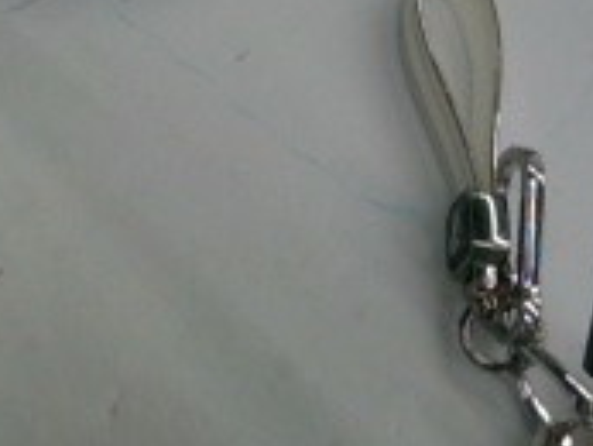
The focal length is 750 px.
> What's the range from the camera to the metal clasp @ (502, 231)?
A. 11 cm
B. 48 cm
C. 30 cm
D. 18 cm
D.
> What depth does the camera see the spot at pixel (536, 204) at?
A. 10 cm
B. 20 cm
B.
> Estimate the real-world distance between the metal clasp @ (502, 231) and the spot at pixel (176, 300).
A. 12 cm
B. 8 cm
B.
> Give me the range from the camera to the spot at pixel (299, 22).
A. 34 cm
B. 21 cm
B.
